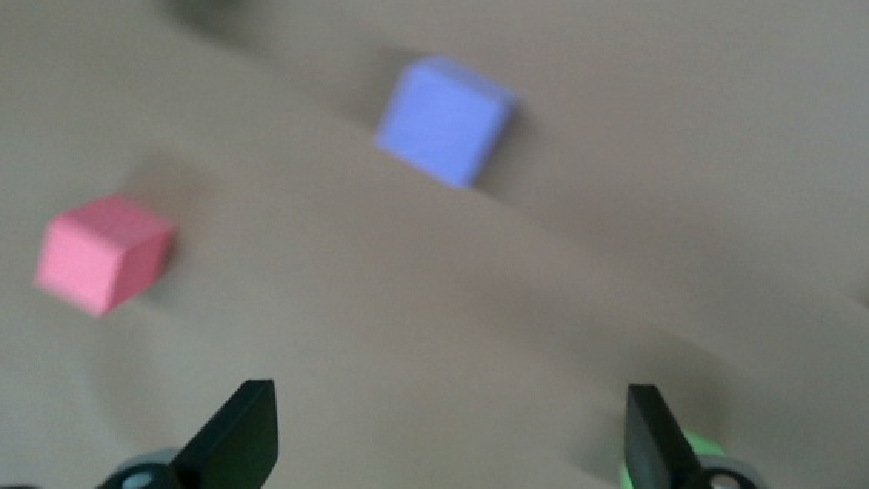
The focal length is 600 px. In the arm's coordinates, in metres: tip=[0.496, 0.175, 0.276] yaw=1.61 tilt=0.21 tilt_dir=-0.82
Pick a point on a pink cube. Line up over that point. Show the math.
Pink cube: at (103, 251)
Going straight down, the gripper lands at: (538, 166)
Offset right in the picture ≈ -0.316 m
Offset up in the picture ≈ -0.057 m
Picture right, in the arm's axes = (cos(yaw), sin(yaw)) = (cos(1.61), sin(1.61)) = (-0.039, 0.999)
Picture up, in the arm's axes = (-sin(yaw), cos(yaw)) = (-0.999, -0.039)
Move = offset right × picture right + offset up × picture up = -0.316 × (-0.039, 0.999) + (-0.057) × (-0.999, -0.039) = (0.069, -0.313) m
Goal = tip + move = (0.496, 0.175) + (0.069, -0.313) = (0.565, -0.138) m
Distance to move = √(0.069² + (-0.313)²) = 0.321 m
Lined up before moving (within 0.02 m)? 0.321 ≥ 0.02, so no
